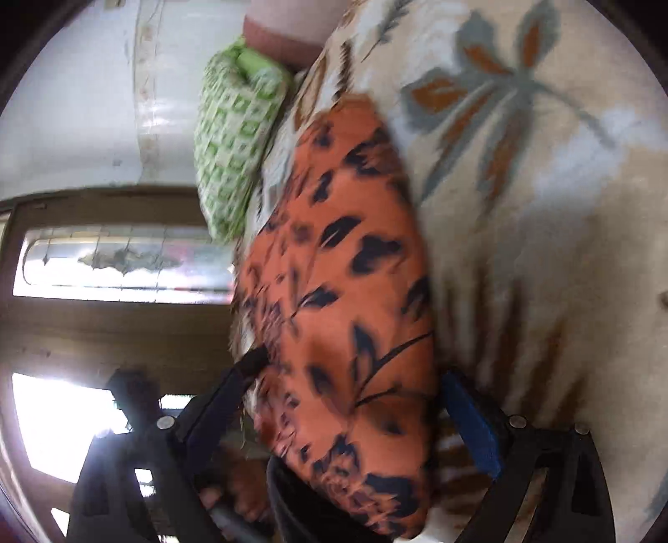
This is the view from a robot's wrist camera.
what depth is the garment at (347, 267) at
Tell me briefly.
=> The distance from the camera to the garment at (347, 267) is 0.142 m.
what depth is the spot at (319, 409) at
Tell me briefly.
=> The distance from the camera to the spot at (319, 409) is 0.154 m.
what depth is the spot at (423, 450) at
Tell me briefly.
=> The distance from the camera to the spot at (423, 450) is 0.107 m.
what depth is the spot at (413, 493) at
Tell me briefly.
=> The distance from the camera to the spot at (413, 493) is 0.099 m.
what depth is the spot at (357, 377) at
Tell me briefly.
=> The distance from the camera to the spot at (357, 377) is 0.132 m.
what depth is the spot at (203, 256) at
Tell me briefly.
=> The distance from the camera to the spot at (203, 256) is 1.087 m.
